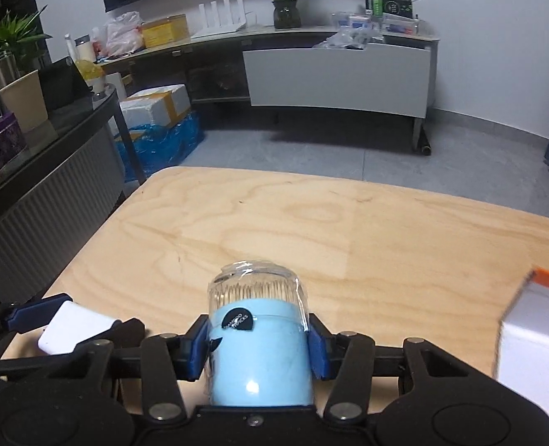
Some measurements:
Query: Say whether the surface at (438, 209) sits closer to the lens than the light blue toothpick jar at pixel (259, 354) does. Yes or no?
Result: No.
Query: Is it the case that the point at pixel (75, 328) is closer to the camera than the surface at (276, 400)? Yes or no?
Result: No.
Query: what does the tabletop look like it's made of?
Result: it looks like light-coloured wood.
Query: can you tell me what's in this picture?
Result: a black and blue gripper is around a clear-topped container at a table, with a cluttered desk and shelf in the background.
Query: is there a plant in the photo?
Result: yes, on the left
